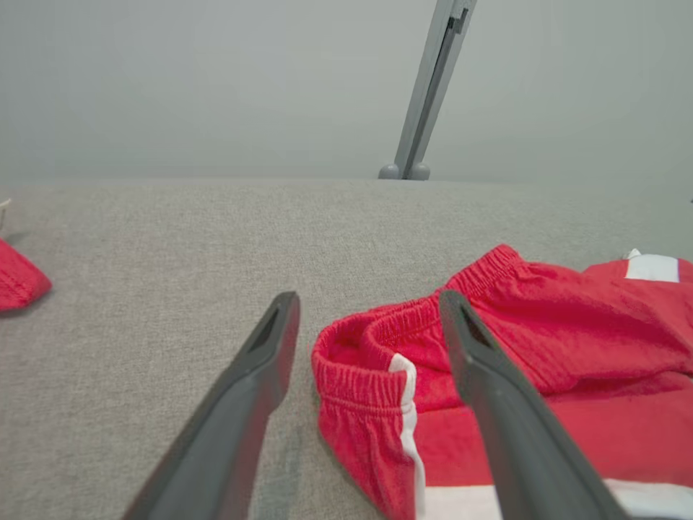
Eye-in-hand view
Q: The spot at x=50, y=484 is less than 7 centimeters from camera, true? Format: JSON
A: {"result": false}
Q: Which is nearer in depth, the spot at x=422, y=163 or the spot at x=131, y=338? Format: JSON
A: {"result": "spot at x=131, y=338"}
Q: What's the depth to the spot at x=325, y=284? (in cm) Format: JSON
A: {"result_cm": 24.6}
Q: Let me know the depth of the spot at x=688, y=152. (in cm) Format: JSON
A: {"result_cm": 84.3}
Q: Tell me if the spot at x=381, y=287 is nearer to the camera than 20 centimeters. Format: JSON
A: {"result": false}
